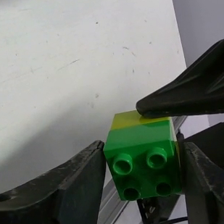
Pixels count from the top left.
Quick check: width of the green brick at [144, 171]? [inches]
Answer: roughly 1.3 in
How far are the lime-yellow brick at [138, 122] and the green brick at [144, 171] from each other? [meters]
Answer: roughly 0.028 m
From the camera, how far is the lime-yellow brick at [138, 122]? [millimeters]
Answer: roughly 151 mm
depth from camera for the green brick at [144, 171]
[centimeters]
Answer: roughly 13.5 cm
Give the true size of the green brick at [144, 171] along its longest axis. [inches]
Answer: roughly 1.9 in
